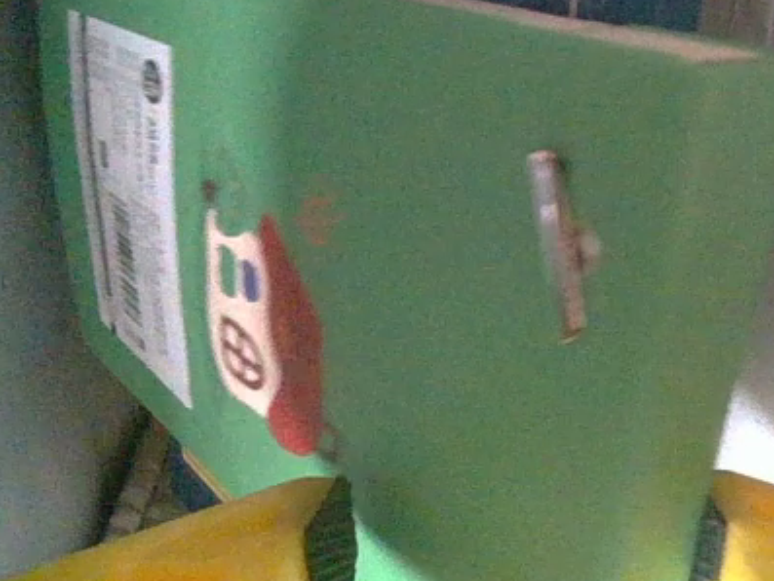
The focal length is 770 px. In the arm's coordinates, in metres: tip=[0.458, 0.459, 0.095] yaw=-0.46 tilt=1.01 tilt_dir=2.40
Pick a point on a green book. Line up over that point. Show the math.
Green book: pixel (459, 340)
Spot straight below the gripper: (511, 512)
Offset right in the picture ≈ 0.003 m
Offset up in the picture ≈ 0.025 m
Picture right, in the arm's axes = (cos(yaw), sin(yaw)) = (cos(-0.46), sin(-0.46)) = (0.896, -0.444)
Picture up, in the arm's axes = (-sin(yaw), cos(yaw)) = (0.444, 0.896)
Move = offset right × picture right + offset up × picture up = 0.003 × (0.896, -0.444) + 0.025 × (0.444, 0.896) = (0.014, 0.021) m
New position = tip + move = (0.458, 0.459) + (0.014, 0.021) = (0.472, 0.480) m
Length of the move = √(0.014² + 0.021²) = 0.025 m
Lined up before moving (within 0.02 m)? 0.025 ≥ 0.02, so no
